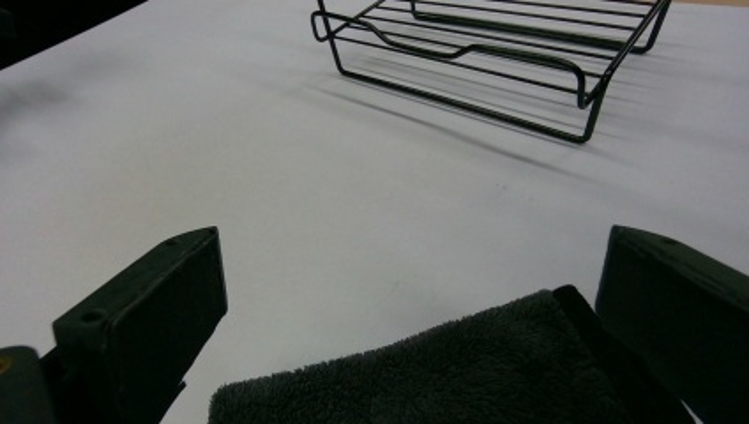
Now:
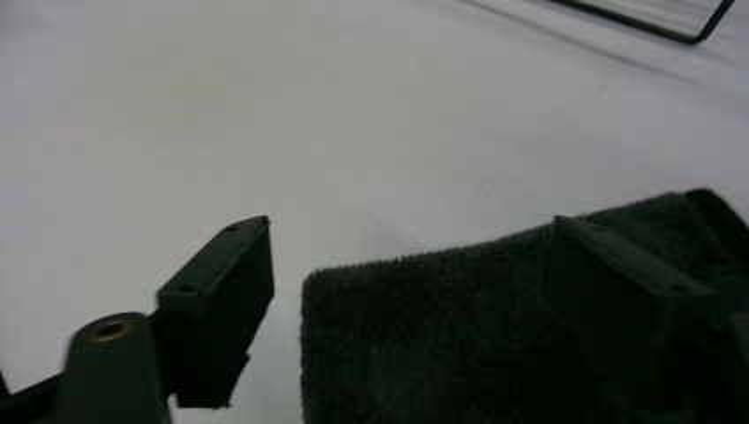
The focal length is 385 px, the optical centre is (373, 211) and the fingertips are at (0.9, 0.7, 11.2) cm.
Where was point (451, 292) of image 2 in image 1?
[346, 400]
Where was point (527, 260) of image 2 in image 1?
[417, 363]
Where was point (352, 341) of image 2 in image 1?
out of view
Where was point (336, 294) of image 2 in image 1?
[237, 409]
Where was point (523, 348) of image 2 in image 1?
out of view
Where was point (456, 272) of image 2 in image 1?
[352, 380]
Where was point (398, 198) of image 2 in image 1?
[322, 302]
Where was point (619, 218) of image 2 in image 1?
[497, 317]
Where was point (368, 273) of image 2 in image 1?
[268, 387]
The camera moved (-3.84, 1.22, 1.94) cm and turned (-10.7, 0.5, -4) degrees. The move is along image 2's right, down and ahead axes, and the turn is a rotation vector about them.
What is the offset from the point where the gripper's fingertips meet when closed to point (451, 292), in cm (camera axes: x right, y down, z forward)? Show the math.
In image 1: (346, 400)
Lens distortion: small
Without the rotation = (346, 400) rotated by (10.7, -0.5, 4) degrees = (335, 315)
Shift in x = 335 - 451 = -116 px
Pixels from centre = 335 - 373 = -38 px
Depth = (focal length * move right - pixels from centre * move ahead) / shift = (385 * (-3.84) - (-38) * 1.94) / (-116) = (-1478.4 - (-73.72)) / (-116) = -1404.68 / (-116) = 12.1 cm
Right of the camera = (x - centre x) * depth / focal length = (451 - 373) * 12.1 / 385 = 2.5 cm
Down from the camera = (y - centre y) * depth / focal length = (292 - 211) * 12.1 / 385 = 2.5 cm
Offset = (right, down, depth) - fingertips = (2.5, 2.5, 12.1) - (0.9, 0.7, 11.2) = (1.6, 1.8, 0.9) cm
Would closing now pinch that exact spot? no
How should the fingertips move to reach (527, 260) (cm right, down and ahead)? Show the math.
In image 1: (417, 363)
Lens distortion: small
Without the rotation = (417, 363) rotated by (10.7, -0.5, 4) degrees = (404, 287)
Shift in x = 404 - 527 = -123 px
Pixels from centre = 404 - 373 = 31 px
Depth = (focal length * move right - pixels from centre * move ahead) / shift = (385 * (-3.84) - 31 * 1.94) / (-123) = (-1478.4 - 60.14) / (-123) = -1538.54 / (-123) = 12.5 cm
Right of the camera = (x - centre x) * depth / focal length = (527 - 373) * 12.5 / 385 = 5.0 cm
Down from the camera = (y - centre y) * depth / focal length = (260 - 211) * 12.5 / 385 = 1.6 cm
Offset = (right, down, depth) - fingertips = (5.0, 1.6, 12.5) - (0.9, 0.7, 11.2) = (4.1, 0.9, 1.3) cm
Would closing now pinch that exact spot? maybe
